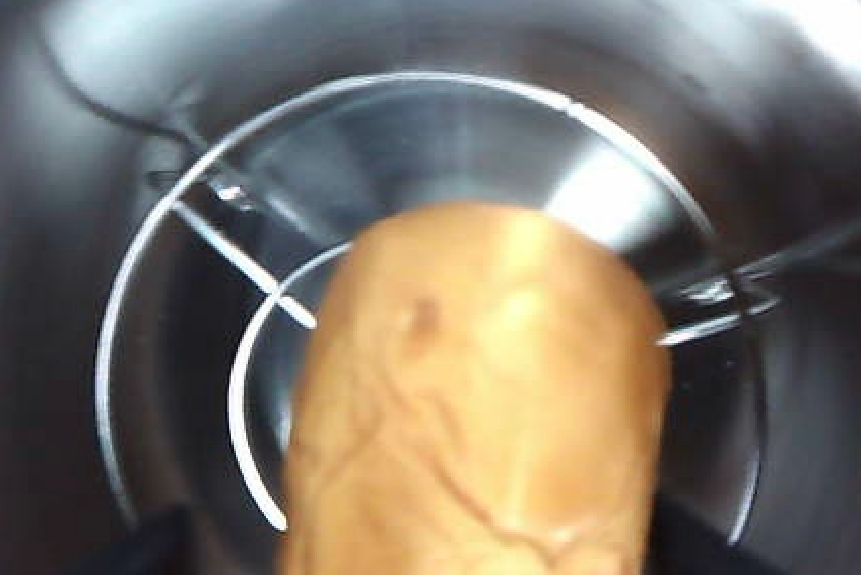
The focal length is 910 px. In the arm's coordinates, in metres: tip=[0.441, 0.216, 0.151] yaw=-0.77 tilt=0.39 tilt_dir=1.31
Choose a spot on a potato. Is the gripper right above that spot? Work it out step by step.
Potato: pixel (466, 519)
Spot straight below the gripper: (425, 532)
Offset right in the picture ≈ 0.009 m
Offset up in the picture ≈ 0.008 m
Picture right, in the arm's axes = (cos(yaw), sin(yaw)) = (cos(-0.77), sin(-0.77)) = (0.718, -0.696)
Picture up, in the arm's axes = (-sin(yaw), cos(yaw)) = (0.696, 0.718)
Move = offset right × picture right + offset up × picture up = 0.009 × (0.718, -0.696) + 0.008 × (0.696, 0.718) = (0.012, -0.001) m
New position = tip + move = (0.441, 0.216) + (0.012, -0.001) = (0.453, 0.215) m
Distance to move = √(0.012² + (-0.001)²) = 0.012 m
Lined up (within 0.02 m)? 0.012 < 0.02, so yes
